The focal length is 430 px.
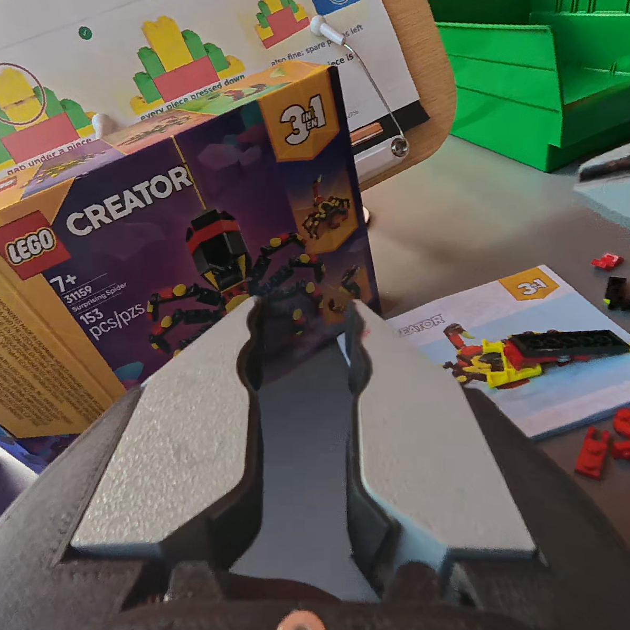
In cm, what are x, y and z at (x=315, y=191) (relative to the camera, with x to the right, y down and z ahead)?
(0.0, -5.8, 20.7)

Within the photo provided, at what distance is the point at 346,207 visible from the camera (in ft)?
0.723

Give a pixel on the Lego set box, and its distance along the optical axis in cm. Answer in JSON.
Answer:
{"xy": [184, 252], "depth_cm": 18.8}

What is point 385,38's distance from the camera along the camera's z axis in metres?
0.295

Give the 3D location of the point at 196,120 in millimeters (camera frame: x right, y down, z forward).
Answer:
(-48, -77, 175)

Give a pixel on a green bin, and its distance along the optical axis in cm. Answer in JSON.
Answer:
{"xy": [623, 55], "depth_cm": 45.7}

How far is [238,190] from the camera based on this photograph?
0.188 m

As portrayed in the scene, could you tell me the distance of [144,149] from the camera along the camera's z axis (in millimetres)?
163

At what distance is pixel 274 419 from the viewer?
0.749 feet

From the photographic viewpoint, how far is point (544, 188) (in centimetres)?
33.8

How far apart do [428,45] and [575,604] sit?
1.118ft

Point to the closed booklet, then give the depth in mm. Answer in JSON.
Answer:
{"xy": [588, 390], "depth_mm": 194}

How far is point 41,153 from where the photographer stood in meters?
0.234

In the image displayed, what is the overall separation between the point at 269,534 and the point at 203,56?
26.3 centimetres

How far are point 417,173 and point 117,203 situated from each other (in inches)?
12.43

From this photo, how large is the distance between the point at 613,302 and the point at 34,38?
334mm

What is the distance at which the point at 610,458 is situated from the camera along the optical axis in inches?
6.74
